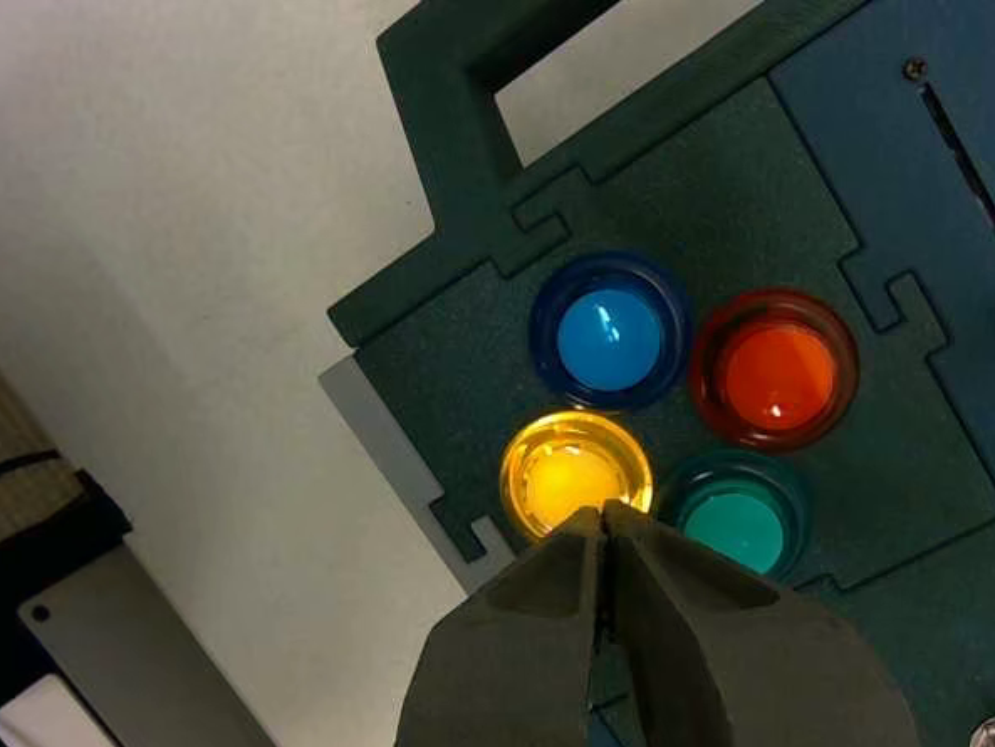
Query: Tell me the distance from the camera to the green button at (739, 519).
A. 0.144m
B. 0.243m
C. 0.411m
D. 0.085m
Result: A
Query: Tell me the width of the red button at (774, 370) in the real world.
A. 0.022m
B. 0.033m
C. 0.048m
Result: B
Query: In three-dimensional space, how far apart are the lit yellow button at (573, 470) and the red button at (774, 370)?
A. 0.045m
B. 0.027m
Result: A
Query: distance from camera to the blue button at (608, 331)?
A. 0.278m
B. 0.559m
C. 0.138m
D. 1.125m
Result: C
